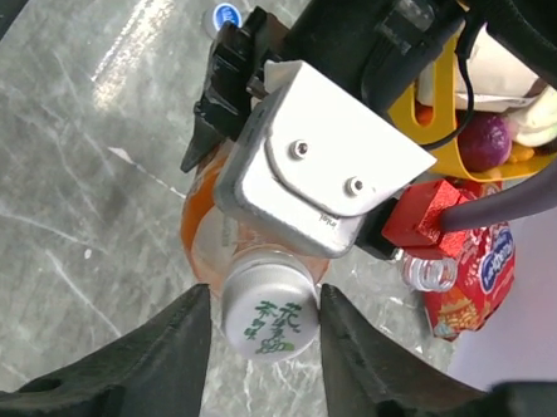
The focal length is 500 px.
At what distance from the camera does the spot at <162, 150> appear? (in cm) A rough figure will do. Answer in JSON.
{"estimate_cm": 44}
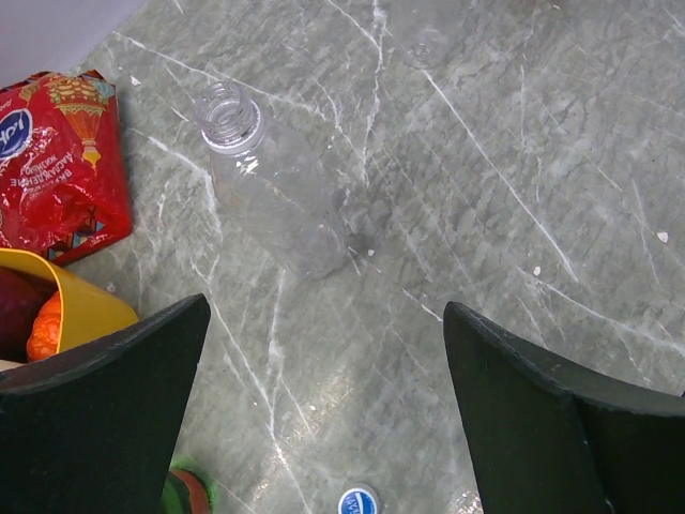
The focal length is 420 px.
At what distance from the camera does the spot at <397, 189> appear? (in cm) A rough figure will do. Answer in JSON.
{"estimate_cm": 40}
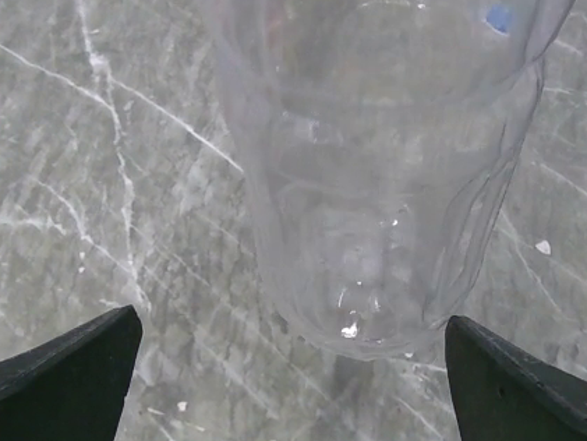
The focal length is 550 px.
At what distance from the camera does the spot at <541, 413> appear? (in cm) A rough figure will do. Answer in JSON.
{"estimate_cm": 9}
